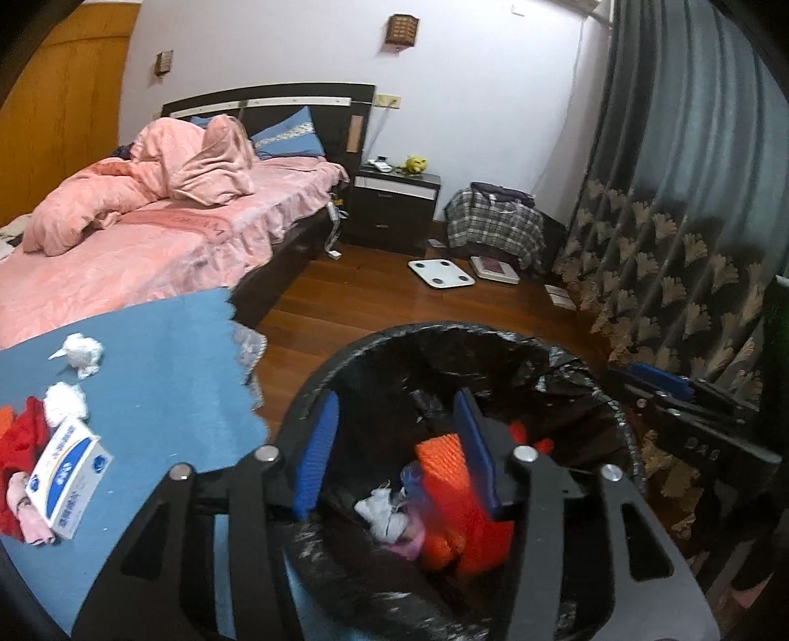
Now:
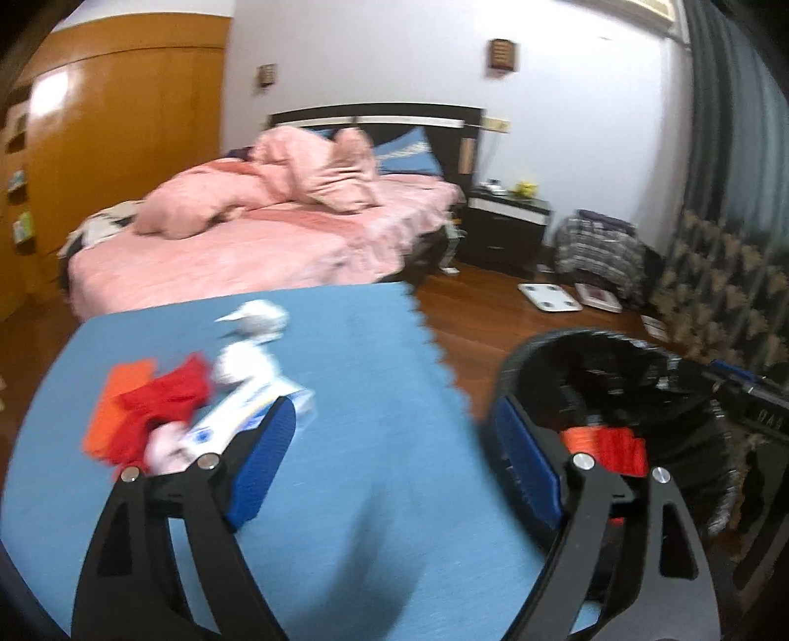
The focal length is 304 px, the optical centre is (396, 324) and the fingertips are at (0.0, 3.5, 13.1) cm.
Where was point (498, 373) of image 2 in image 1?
[296, 398]
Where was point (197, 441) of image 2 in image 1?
[31, 490]
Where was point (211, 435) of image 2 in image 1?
[39, 484]
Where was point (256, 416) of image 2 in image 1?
[63, 463]
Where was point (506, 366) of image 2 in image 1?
[312, 386]
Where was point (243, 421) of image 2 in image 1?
[54, 469]
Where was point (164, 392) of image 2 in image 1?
[12, 442]
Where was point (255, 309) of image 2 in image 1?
[73, 344]
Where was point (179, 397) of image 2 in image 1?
[22, 446]
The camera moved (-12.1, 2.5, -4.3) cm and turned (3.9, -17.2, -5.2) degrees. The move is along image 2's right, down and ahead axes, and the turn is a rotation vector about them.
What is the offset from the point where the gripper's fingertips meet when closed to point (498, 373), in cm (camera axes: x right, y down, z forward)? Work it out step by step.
Same point in image 1: (296, 398)
Lens distortion: too large to triangulate
Estimated depth ~ 29.7 cm
Right of the camera ~ 10.4 cm
Down from the camera ~ 5.0 cm
From the fingertips = (right, down, depth) - fingertips = (10.4, 5.0, 29.7) - (0.0, 3.5, 13.1) = (10.4, 1.5, 16.6) cm
Is that point where the fingertips would close? no
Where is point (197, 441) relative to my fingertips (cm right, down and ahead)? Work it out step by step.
Same point in image 1: (31, 490)
Lens distortion: too large to triangulate
Estimated depth ~ 18.1 cm
Right of the camera ~ -15.2 cm
Down from the camera ~ 8.9 cm
From the fingertips = (right, down, depth) - fingertips = (-15.2, 8.9, 18.1) - (0.0, 3.5, 13.1) = (-15.2, 5.4, 5.0) cm
Is that point where the fingertips would close? no
